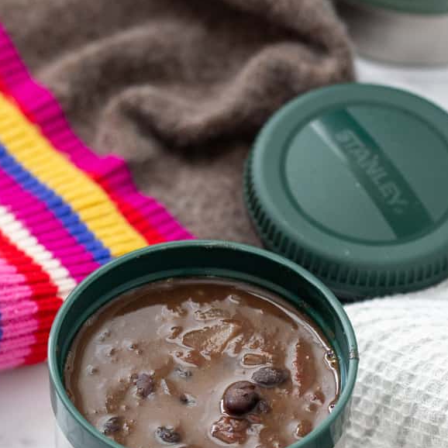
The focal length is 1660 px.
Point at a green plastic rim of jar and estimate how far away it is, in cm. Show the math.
Position in the image: (197, 267)
Opposite edges: (50, 387), (355, 350)
Span in the image = √((355 − 50)² + (387 − 350)²) = 307 px
Real span ≈ 10.5 cm
Depth = focal length × real span / span in the image = 1660 × 10.5 / 307 = 56.8 cm
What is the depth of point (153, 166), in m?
0.730
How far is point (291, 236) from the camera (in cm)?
66.0
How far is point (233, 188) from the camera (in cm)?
71.9
